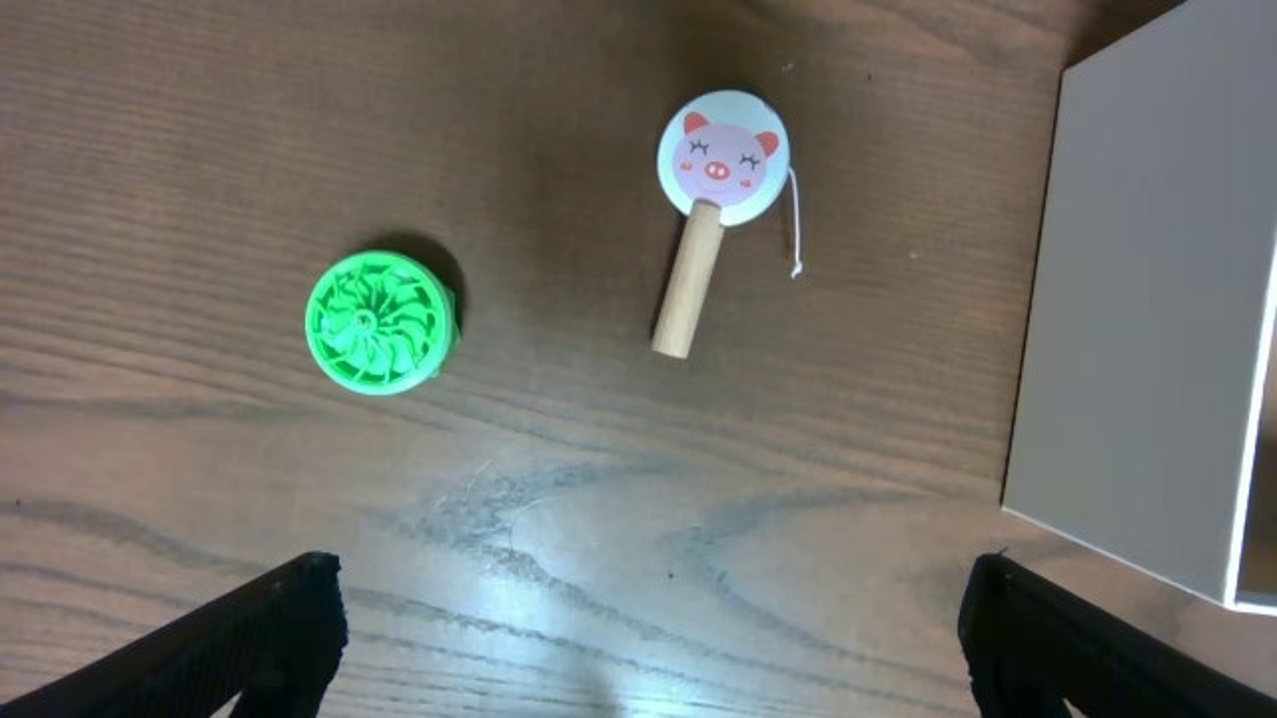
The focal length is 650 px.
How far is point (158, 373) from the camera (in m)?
0.250
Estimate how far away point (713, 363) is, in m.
0.264
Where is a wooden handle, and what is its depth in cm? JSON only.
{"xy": [703, 230], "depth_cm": 24.2}
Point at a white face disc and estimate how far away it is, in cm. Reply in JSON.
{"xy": [725, 140], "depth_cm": 24.1}
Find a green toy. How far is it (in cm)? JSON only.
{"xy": [384, 332], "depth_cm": 23.0}
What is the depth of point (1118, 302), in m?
0.227
